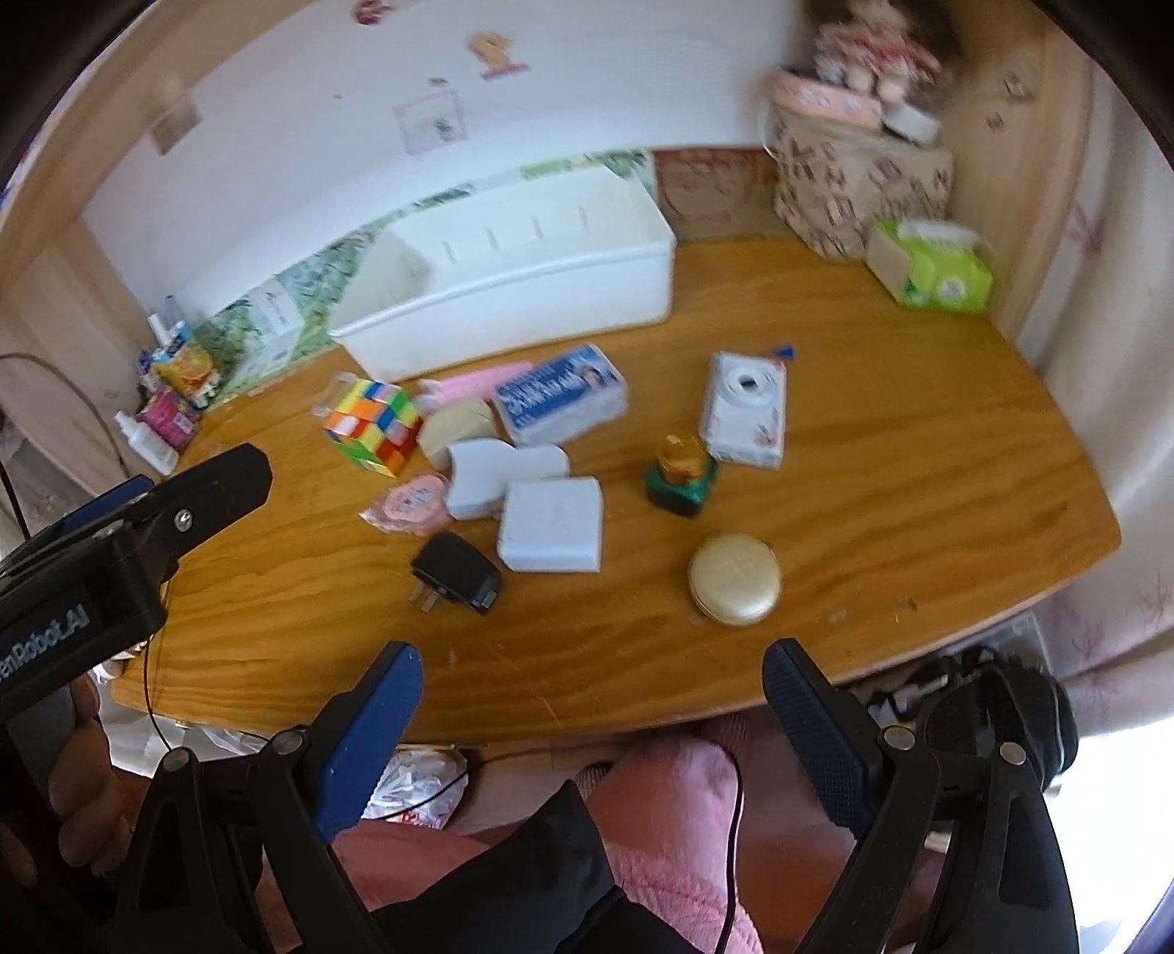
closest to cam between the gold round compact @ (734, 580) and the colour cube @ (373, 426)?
gold round compact
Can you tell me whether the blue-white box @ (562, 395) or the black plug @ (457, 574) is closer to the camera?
black plug
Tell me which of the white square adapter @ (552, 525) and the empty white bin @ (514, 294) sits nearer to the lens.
white square adapter
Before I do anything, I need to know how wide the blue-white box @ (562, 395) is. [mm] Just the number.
88
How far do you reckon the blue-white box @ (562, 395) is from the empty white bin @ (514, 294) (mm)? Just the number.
105
